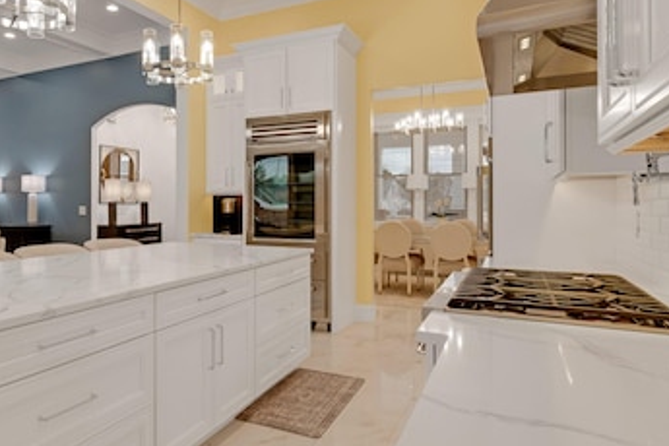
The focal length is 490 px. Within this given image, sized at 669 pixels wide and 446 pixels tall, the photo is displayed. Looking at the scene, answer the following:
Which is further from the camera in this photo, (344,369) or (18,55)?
(18,55)

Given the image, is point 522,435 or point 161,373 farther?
point 161,373

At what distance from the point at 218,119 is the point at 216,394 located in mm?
3669

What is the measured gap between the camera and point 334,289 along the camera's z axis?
469cm

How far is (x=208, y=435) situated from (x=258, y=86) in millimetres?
3478

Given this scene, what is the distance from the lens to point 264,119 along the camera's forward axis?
4.79m

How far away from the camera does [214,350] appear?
2.35m

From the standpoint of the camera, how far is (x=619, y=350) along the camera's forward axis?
1.24 m

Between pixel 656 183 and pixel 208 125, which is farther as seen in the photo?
pixel 208 125

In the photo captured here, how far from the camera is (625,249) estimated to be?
2.50 m

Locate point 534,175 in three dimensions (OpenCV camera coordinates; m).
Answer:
(1.00, -0.26, 2.90)

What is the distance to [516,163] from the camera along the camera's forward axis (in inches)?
116

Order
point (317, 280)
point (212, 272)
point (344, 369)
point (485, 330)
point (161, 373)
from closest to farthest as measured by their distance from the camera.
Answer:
point (485, 330)
point (161, 373)
point (212, 272)
point (344, 369)
point (317, 280)

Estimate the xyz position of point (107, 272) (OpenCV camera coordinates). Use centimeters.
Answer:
(-107, 23, 214)

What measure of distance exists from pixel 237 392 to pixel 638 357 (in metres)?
1.92

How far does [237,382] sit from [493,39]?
2.00m

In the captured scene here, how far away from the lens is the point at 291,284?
3329 mm

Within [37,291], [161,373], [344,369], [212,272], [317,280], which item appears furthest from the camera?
[317,280]

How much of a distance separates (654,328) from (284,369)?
7.29ft

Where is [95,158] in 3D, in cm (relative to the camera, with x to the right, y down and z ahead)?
(-342, -93, 645)

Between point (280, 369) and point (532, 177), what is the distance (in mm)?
1819

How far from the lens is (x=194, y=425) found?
2.21 m

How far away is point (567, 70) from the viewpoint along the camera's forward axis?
5.88ft
